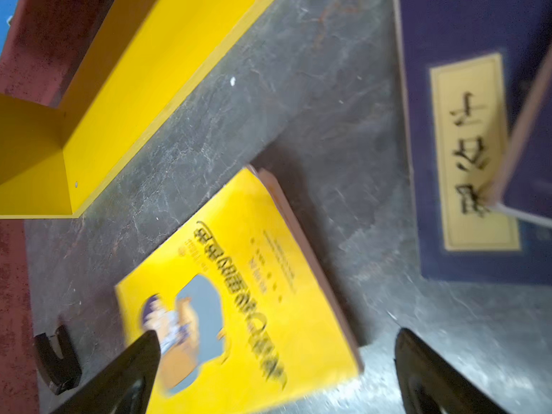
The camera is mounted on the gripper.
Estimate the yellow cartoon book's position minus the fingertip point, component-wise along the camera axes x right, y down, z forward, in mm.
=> (-32, 11, 93)
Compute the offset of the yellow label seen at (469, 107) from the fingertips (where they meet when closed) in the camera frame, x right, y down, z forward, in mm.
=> (102, -99, 29)
